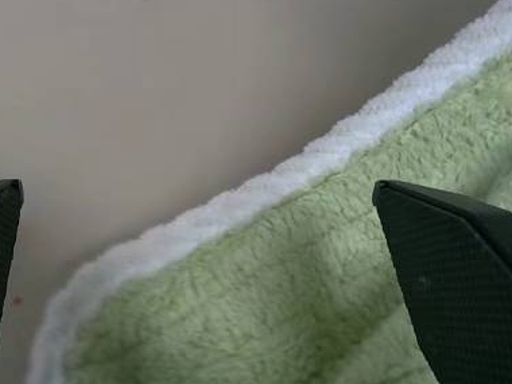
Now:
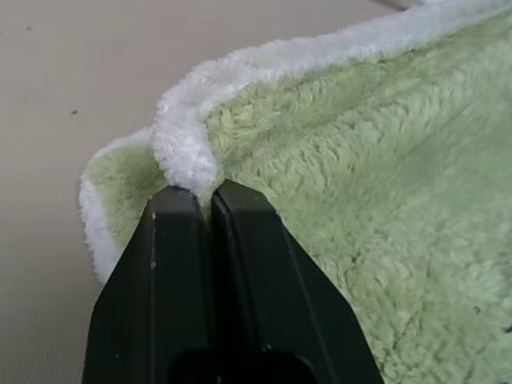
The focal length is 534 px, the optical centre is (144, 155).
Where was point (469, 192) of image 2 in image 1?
out of view
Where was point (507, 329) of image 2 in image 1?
out of view
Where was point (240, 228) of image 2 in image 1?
on the gripper
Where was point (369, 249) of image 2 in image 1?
out of view
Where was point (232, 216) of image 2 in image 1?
on the gripper
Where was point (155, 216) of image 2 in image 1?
on the gripper
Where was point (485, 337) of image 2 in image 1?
out of view
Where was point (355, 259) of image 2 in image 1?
out of view
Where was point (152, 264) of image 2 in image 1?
on the gripper
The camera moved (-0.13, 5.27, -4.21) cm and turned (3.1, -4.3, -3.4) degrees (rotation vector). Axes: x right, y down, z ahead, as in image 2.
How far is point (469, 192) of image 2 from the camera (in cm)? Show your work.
Match in image 1: out of view, so can't triangulate
Estimated depth ≈ 13.4 cm
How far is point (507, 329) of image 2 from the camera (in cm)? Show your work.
Match in image 1: out of view, so can't triangulate
Estimated depth ≈ 10.7 cm
